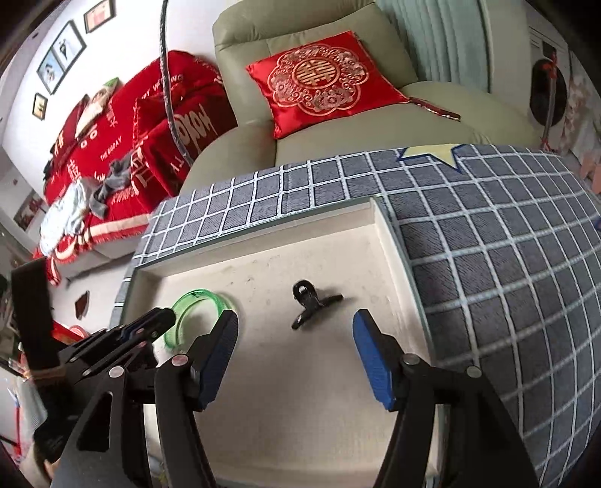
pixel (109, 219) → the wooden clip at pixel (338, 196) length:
Not in frame.
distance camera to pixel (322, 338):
164 mm.
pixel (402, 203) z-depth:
211 mm.
